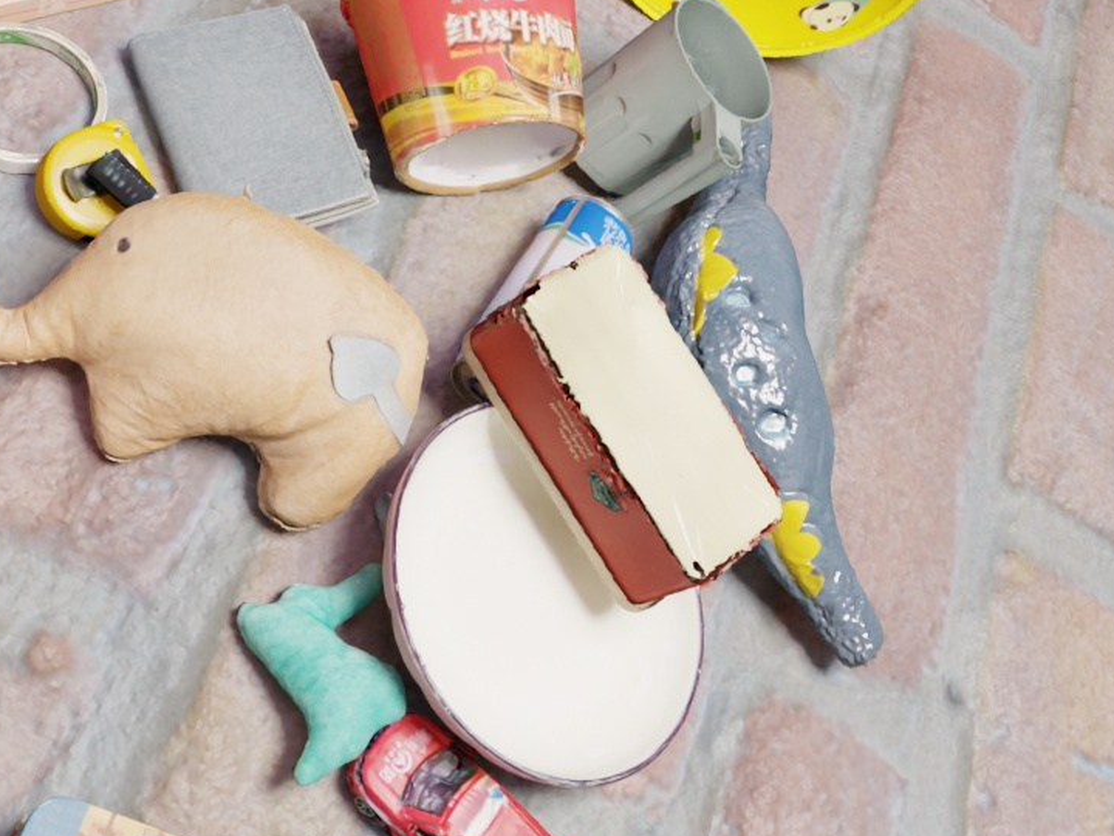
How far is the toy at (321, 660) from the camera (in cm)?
65.7
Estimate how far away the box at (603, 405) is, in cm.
70.7
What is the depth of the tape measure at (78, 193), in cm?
71.4
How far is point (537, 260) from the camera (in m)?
0.763
